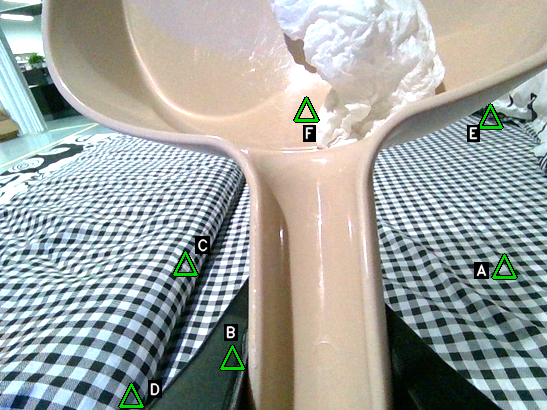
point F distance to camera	0.15 meters
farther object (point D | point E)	point E
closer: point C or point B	point B
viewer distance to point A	0.45 meters
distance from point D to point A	0.47 meters
